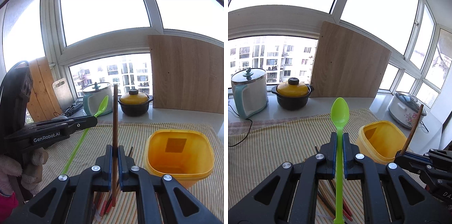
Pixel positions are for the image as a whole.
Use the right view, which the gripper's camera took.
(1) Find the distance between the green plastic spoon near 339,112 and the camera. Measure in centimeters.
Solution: 13.9 centimeters.
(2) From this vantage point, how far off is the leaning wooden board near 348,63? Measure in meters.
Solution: Looks like 0.549 meters.
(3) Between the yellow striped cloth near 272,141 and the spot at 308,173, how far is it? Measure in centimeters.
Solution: That's roughly 29.7 centimeters.
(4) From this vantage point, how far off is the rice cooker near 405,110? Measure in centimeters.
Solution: Maybe 52.9 centimeters.
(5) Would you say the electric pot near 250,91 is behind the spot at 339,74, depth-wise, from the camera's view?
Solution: no
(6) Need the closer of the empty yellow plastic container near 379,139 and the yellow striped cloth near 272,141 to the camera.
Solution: The yellow striped cloth, I think.
